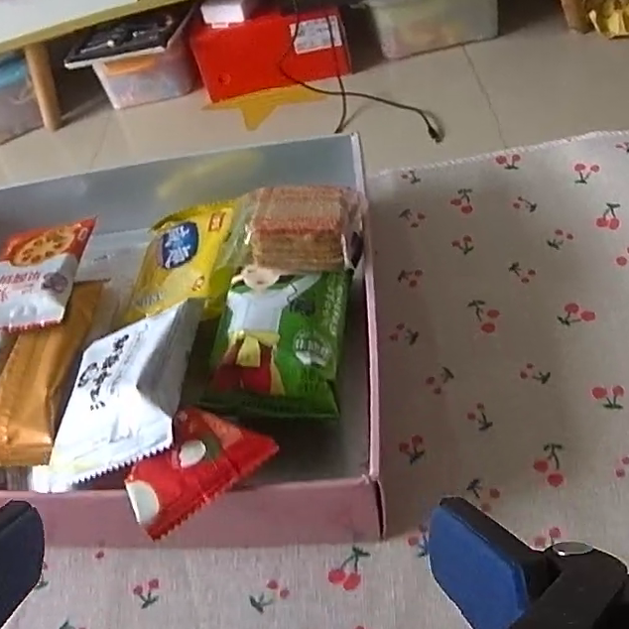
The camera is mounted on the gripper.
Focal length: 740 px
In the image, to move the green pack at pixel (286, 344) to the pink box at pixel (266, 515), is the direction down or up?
down
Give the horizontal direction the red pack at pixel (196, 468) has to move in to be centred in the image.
right
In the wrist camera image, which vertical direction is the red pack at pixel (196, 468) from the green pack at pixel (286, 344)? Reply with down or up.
down
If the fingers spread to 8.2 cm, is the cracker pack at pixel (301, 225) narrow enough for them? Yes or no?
yes
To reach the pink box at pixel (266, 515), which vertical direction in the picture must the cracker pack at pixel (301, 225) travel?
down
